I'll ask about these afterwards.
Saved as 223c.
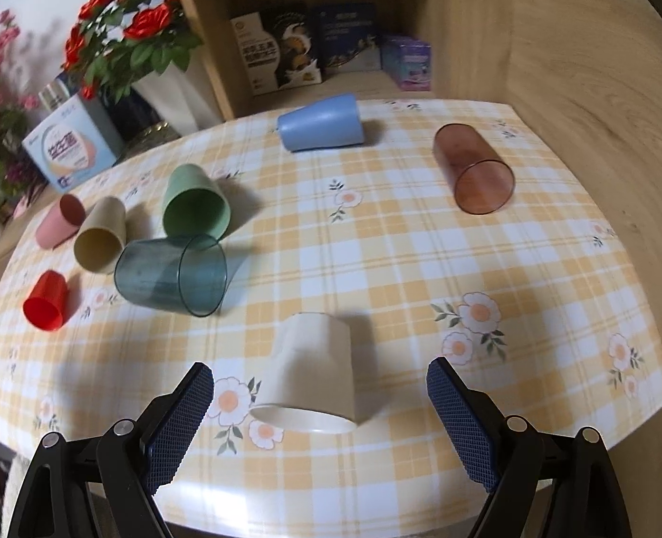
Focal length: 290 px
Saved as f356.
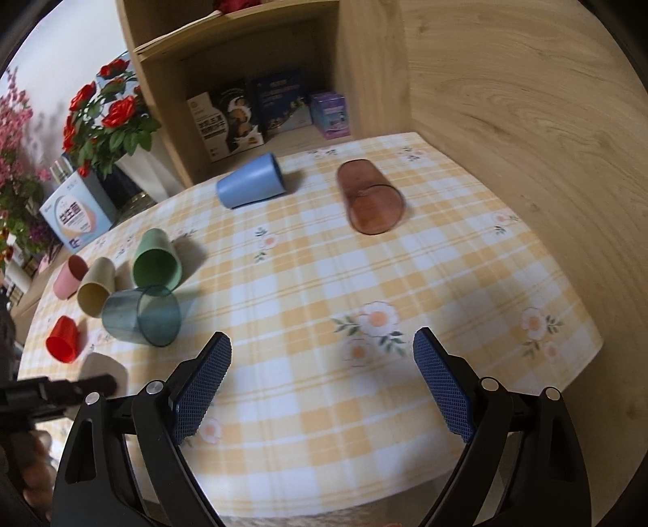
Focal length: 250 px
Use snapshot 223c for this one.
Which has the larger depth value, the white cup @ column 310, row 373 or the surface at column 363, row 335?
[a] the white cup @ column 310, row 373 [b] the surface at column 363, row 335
b
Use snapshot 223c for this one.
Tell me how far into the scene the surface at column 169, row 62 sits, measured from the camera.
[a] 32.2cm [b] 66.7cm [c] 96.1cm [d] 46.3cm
a
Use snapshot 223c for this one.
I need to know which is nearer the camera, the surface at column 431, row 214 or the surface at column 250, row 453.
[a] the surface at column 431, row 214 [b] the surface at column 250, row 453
b
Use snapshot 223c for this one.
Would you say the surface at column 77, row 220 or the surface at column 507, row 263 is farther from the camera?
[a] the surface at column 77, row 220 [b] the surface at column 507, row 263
a
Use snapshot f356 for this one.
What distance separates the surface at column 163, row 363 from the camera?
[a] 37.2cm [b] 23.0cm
b
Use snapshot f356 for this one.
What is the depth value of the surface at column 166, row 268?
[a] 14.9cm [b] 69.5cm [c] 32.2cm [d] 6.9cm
c
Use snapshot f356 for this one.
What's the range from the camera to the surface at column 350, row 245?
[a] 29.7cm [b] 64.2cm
a
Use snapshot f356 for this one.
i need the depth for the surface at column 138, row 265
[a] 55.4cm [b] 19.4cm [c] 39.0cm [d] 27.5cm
d
